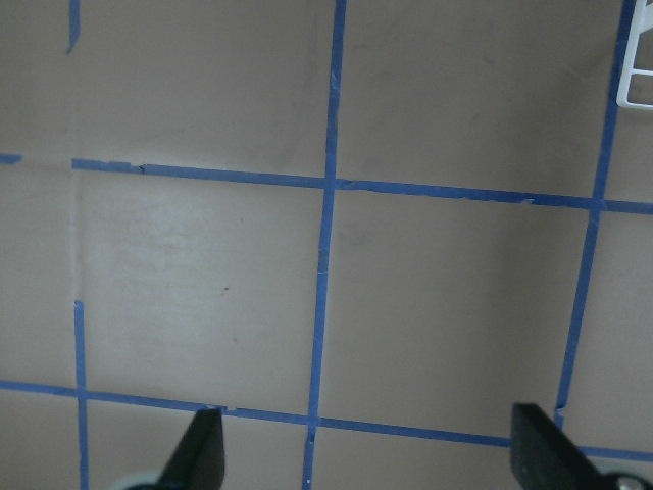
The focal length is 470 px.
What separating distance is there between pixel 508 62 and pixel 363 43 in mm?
125

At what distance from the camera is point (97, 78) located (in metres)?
0.440

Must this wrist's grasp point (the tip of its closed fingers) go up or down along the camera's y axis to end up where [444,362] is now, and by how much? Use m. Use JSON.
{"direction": "down", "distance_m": 0.057}

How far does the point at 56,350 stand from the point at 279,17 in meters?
0.402

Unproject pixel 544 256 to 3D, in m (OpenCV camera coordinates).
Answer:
(0.197, 0.011, 0.433)

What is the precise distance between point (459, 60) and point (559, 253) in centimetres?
19.4

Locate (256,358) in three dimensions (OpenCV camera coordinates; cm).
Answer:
(-7.3, 11.5, 47.8)

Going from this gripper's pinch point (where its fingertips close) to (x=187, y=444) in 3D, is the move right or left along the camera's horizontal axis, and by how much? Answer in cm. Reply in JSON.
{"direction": "left", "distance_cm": 4.8}

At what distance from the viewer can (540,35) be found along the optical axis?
0.398 m

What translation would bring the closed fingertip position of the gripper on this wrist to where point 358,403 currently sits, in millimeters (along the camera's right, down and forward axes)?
(18, 102, 317)

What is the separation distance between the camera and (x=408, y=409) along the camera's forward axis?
473 mm

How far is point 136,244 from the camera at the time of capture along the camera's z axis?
46.7cm

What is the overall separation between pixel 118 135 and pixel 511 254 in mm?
383

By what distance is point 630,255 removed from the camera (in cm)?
42.6

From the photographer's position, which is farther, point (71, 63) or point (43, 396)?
point (43, 396)

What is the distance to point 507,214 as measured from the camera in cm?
42.9

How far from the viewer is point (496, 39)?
402 mm

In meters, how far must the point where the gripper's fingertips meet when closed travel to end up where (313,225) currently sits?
0.298

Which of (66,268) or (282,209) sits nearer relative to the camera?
(282,209)

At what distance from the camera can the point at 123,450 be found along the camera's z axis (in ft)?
1.683

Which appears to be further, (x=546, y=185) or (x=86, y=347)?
(x=86, y=347)

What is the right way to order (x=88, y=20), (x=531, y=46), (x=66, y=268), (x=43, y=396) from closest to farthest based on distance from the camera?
(x=531, y=46) < (x=88, y=20) < (x=66, y=268) < (x=43, y=396)

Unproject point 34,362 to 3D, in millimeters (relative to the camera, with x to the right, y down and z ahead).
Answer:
(-313, 125, 503)

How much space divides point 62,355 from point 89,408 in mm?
64

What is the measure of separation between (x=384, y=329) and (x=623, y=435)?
0.255m

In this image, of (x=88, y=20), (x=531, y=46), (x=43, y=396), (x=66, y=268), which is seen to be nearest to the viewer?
(x=531, y=46)

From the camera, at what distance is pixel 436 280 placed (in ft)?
1.463
